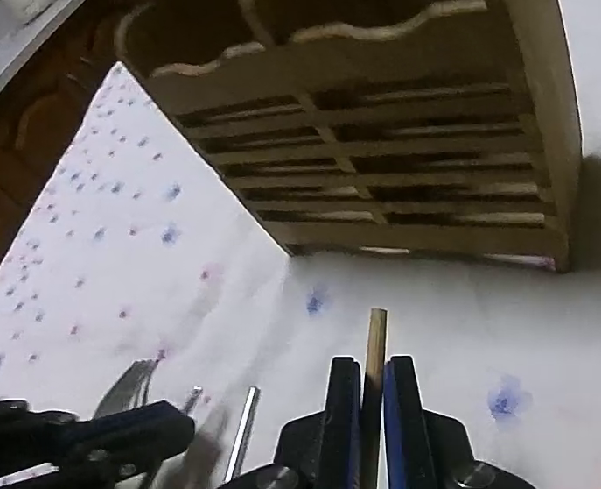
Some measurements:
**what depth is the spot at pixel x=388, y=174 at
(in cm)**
18.8 centimetres.

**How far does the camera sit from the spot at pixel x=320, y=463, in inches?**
3.3 inches.

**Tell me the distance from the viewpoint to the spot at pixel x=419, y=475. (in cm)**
7.7 centimetres.

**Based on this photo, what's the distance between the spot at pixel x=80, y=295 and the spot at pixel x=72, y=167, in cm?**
20.3 centimetres.

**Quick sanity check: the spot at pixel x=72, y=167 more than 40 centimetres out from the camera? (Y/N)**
Y.

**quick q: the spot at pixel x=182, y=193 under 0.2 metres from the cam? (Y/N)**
N.

